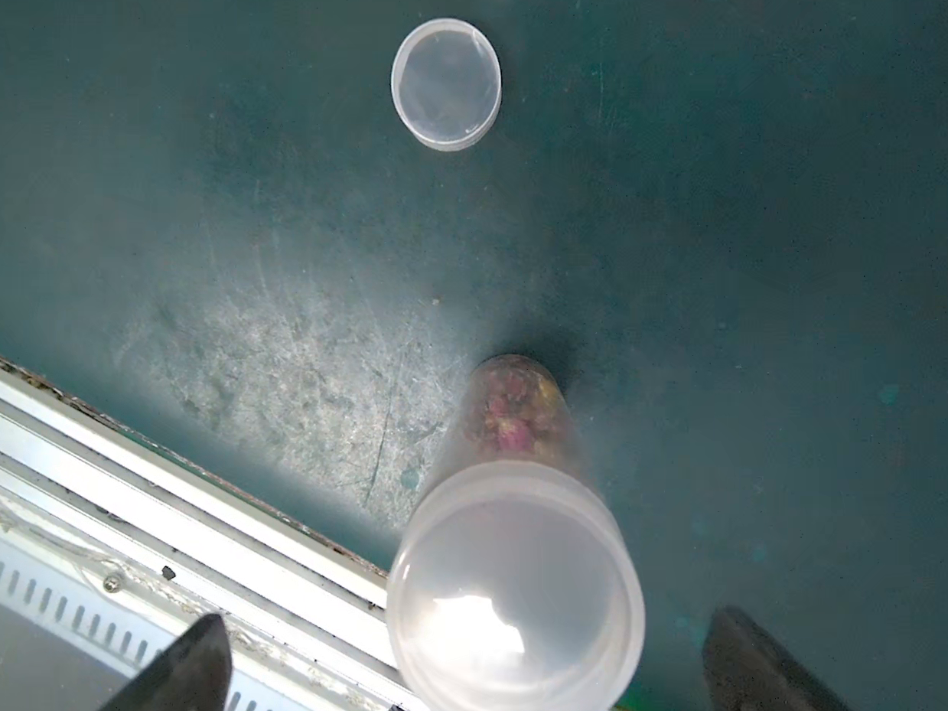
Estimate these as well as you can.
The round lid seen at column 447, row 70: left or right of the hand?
left

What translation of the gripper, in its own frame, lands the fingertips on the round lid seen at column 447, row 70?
left 11 millimetres, up 90 millimetres, forward 230 millimetres

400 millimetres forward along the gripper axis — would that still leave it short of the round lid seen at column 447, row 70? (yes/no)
no

